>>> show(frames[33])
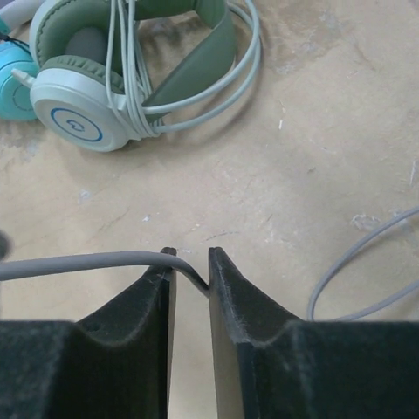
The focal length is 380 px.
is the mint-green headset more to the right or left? left
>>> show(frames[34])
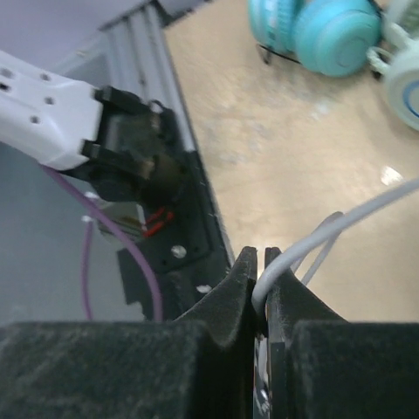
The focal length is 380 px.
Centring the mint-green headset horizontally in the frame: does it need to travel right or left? left
